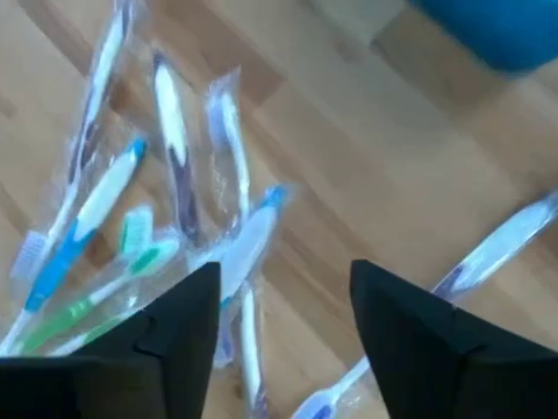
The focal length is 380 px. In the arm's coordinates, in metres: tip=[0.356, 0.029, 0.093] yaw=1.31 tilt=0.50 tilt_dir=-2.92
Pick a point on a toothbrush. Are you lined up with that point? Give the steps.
Toothbrush: pixel (513, 234)
Spot straight below the gripper: (319, 258)
Error right in the image ≈ 0.091 m
Error up in the image ≈ 0.013 m
Image right, in the arm's axes = (cos(yaw), sin(yaw)) = (cos(1.31), sin(1.31)) = (0.258, 0.966)
Image up, in the arm's axes = (-sin(yaw), cos(yaw)) = (-0.966, 0.258)
Move = error right × image right + error up × image up = 0.091 × (0.258, 0.966) + 0.013 × (-0.966, 0.258) = (0.011, 0.091) m
Target = tip + move = (0.356, 0.029) + (0.011, 0.091) = (0.367, 0.120) m
Length of the move = √(0.011² + 0.091²) = 0.092 m
Lined up (within 0.02 m)? 0.092 ≥ 0.02, so no
